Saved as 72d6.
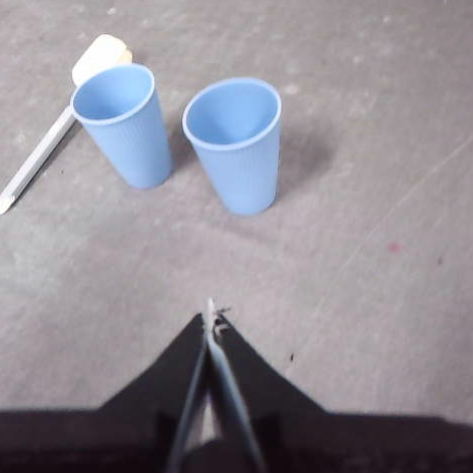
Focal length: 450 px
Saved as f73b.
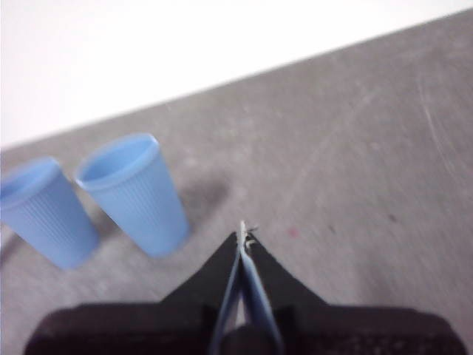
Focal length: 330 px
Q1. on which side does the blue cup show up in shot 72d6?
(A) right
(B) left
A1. B

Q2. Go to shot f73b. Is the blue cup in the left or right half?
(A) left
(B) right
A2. A

